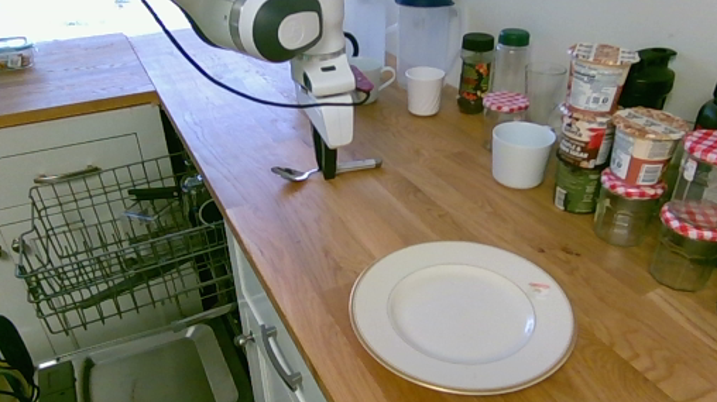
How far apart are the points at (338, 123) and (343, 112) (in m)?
0.02
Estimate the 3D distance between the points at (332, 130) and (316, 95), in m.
0.06
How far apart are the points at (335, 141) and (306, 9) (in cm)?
18.6
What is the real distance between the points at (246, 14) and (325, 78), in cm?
13.8
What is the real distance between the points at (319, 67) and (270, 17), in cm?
12.2
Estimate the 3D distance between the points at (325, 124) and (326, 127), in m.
0.005
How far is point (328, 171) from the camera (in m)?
0.90
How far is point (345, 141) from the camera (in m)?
0.80
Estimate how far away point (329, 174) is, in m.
0.90
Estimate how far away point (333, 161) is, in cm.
88.9
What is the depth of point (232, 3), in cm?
70.3
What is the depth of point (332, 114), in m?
0.78
